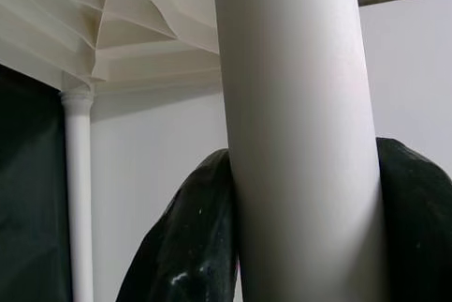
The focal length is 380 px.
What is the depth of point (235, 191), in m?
0.078
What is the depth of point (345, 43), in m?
0.076
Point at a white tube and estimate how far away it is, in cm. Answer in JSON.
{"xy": [302, 147], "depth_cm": 7.1}
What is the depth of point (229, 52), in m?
0.079
